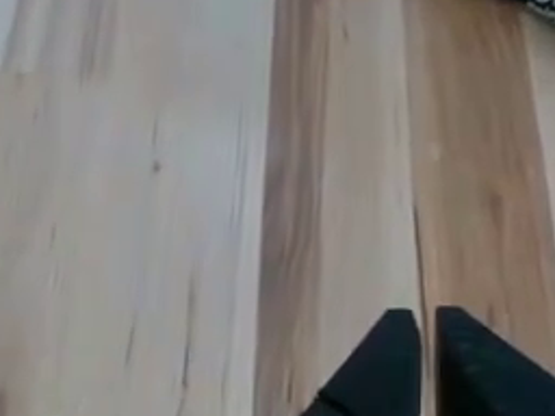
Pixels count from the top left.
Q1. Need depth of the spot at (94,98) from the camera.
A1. 21.4 cm

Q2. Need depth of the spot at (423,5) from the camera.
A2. 24.2 cm

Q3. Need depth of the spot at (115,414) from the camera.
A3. 17.4 cm

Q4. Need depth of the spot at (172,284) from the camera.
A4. 18.9 cm

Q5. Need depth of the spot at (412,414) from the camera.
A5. 6.9 cm

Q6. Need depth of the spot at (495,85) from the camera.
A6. 22.8 cm

